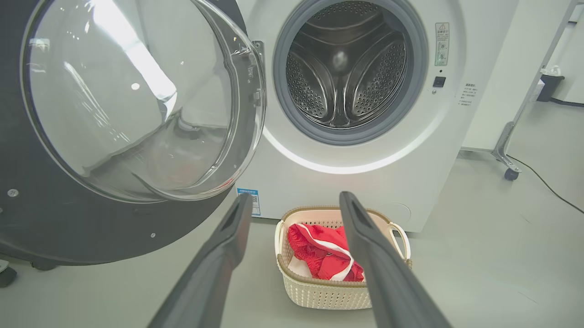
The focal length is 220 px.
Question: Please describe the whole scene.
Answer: A white front-loading washing machine stands on a pale floor with its round door swung open to the left. In front of it is a beige basket with red and white fabric inside. Two dark gripper fingers reach in from the bottom of the view.

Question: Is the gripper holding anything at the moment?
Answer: No, nothing is between its fingers.

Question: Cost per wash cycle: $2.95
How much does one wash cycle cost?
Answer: One wash cycle costs $2.95.

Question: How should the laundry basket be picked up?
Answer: By its side handles, keeping it level.

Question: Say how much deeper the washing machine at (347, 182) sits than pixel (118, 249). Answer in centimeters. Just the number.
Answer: 31.6

